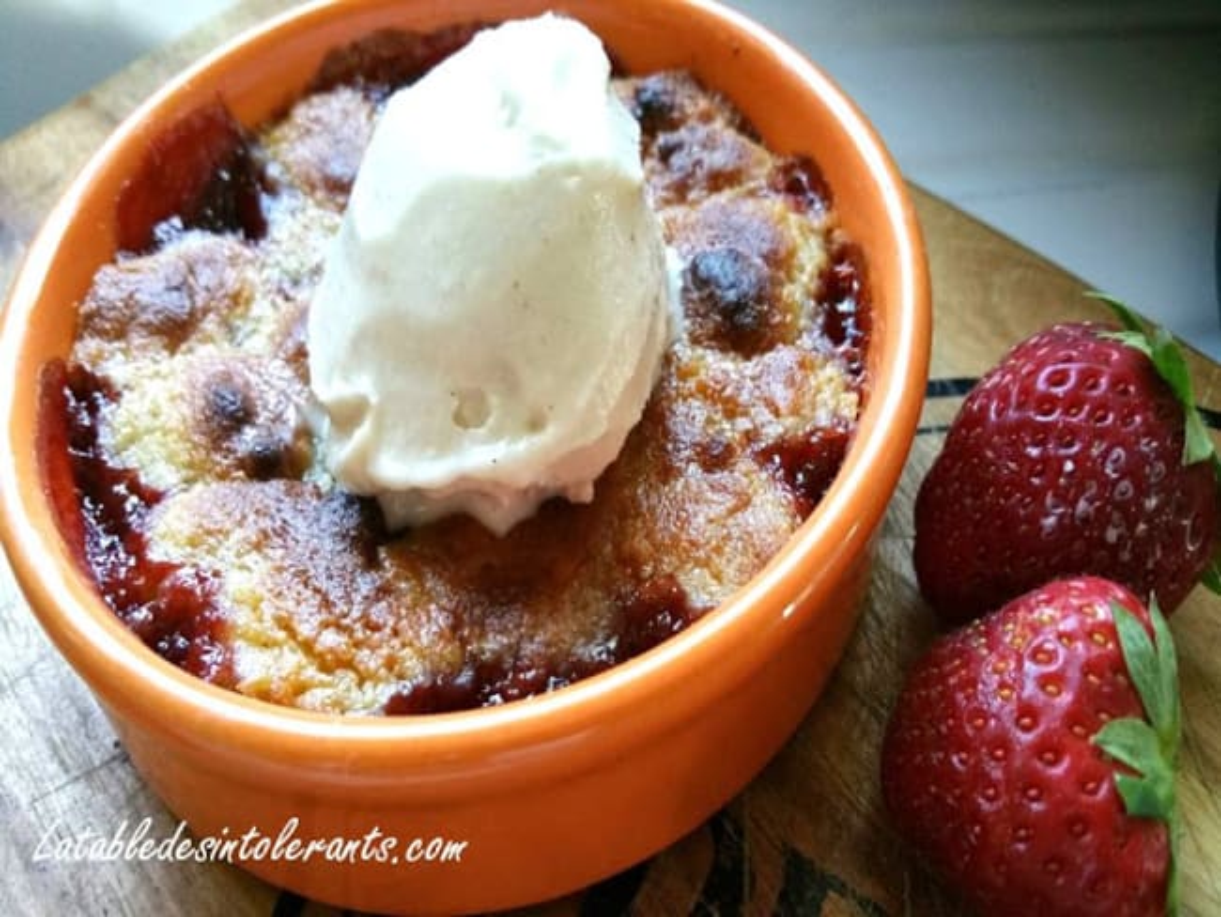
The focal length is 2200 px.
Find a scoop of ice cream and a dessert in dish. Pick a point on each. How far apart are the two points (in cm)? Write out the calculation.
Scoop of ice cream: at (493, 286), depth ≈ 24.0 cm
Dessert in dish: at (442, 587), depth ≈ 24.7 cm
Difference across the image ≈ 3.4 cm
Depth difference = 24.7 - 24.0 = 0.7 cm
Distance = sqrt(difference across the image^2 + depth difference^2) = sqrt(3.4^2 + 0.7^2) = 3.5 cm
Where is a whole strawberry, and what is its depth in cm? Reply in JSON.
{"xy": [1073, 474], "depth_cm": 24.7}
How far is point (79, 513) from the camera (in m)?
0.253
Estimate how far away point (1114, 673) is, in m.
0.231
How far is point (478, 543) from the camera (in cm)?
24.9
